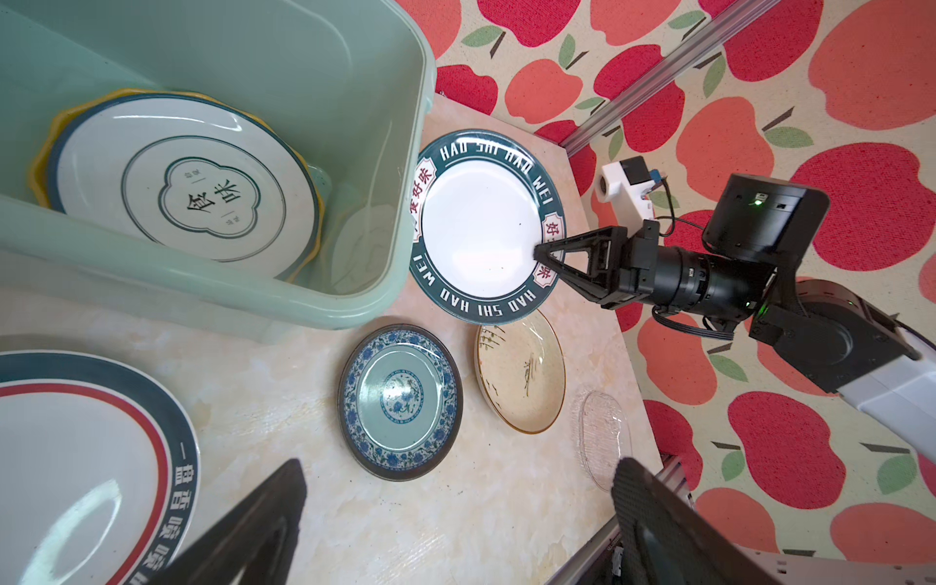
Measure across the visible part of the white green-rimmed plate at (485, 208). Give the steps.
Actual size ≈ 17.9 cm
Edge pixels: (487, 131), (487, 324)
Size in pixels = 324 − 131 = 193 px
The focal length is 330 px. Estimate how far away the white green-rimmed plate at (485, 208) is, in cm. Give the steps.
Distance = focal length × actual size ÷ size in pixels = 330 × 17.9 ÷ 193 = 30.6 cm
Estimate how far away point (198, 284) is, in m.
0.13
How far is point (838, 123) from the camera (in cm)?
51.7
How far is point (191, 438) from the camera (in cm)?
24.3
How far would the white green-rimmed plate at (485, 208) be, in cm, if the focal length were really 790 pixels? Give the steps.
Distance = focal length × actual size ÷ size in pixels = 790 × 17.9 ÷ 193 = 73.3 cm
